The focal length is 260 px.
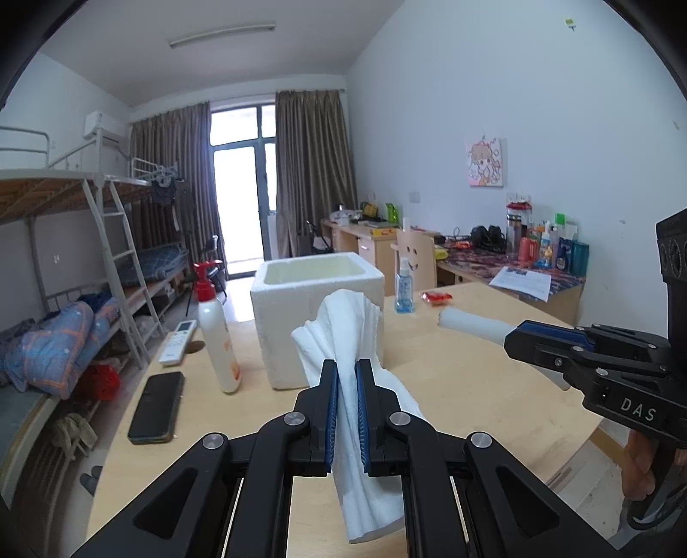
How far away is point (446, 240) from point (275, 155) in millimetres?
2865

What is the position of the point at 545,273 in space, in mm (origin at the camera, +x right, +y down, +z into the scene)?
(817, -105, 850)

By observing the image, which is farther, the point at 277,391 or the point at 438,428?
the point at 277,391

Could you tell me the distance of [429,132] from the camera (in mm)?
1736

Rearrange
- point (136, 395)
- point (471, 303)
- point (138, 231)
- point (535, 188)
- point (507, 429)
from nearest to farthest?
point (507, 429) < point (136, 395) < point (471, 303) < point (535, 188) < point (138, 231)

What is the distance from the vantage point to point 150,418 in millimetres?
280

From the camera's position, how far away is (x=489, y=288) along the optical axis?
29.15 inches

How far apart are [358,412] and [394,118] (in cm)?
282.5

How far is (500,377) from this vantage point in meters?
0.36

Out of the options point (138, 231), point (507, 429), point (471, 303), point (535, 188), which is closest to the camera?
point (507, 429)

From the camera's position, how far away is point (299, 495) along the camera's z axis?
0.21m

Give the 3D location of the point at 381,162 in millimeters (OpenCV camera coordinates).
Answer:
(400, -1531, 2672)

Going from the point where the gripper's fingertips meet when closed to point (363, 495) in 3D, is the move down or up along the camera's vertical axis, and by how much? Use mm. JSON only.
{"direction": "down", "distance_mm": 42}

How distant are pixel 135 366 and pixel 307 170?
3.18m

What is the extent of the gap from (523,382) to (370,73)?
348.4cm

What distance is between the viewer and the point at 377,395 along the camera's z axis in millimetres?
93

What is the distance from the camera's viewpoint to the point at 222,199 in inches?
132.27

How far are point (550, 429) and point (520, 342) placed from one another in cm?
24.4

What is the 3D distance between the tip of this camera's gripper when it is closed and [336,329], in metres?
0.02

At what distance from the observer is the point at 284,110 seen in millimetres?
2999

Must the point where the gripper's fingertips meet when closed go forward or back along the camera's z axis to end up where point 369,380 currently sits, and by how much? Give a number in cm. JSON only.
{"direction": "back", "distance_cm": 3.0}

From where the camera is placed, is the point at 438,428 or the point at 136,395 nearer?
the point at 438,428

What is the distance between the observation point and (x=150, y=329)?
5.766 ft

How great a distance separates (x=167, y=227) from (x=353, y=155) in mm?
2888

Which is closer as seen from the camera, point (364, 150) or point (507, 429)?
point (507, 429)

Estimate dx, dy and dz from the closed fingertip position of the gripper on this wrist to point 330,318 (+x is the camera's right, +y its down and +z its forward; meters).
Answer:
(-0.008, -0.025, 0.009)

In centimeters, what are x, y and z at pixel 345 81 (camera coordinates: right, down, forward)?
(-0.6, -335.8, 306.9)
